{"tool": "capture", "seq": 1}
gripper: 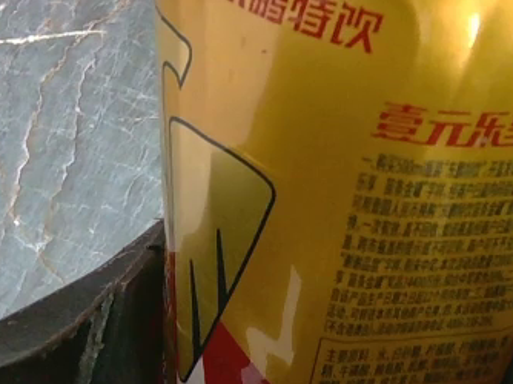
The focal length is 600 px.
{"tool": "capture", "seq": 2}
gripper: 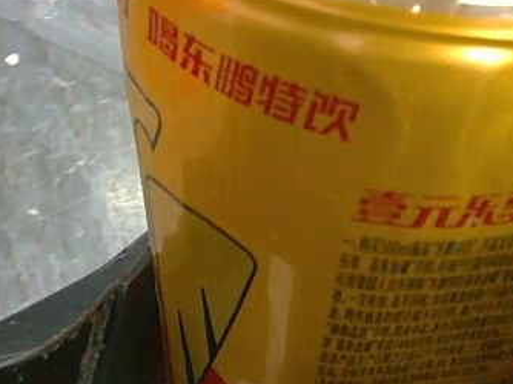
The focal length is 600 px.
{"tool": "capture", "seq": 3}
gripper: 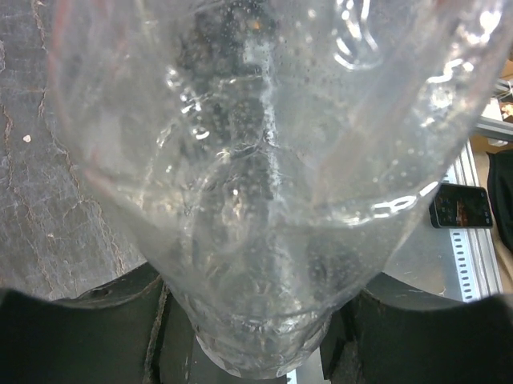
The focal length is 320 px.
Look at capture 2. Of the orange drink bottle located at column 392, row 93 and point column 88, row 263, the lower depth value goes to the orange drink bottle located at column 392, row 93.
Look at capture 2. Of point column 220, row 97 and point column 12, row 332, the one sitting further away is point column 12, row 332.
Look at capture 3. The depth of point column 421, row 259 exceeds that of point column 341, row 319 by 42.3 centimeters.
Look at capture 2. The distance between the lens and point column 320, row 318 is 7.0 centimeters.
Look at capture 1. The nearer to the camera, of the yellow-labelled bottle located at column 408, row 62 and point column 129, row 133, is the yellow-labelled bottle located at column 408, row 62.
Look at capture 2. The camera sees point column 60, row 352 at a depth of 7.9 centimeters.
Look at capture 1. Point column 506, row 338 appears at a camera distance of 8.3 centimeters.
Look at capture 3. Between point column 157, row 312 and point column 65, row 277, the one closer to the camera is point column 157, row 312.
